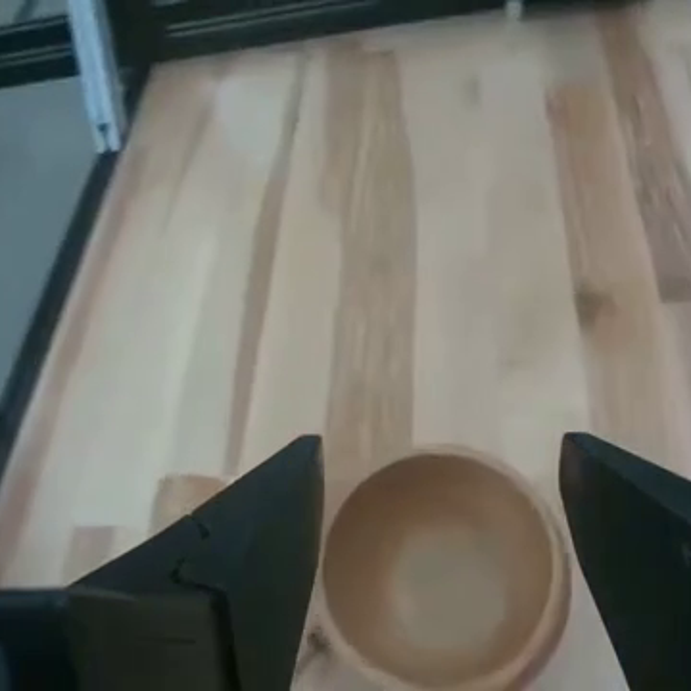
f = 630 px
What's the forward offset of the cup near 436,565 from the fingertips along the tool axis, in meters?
Approx. 0.123 m
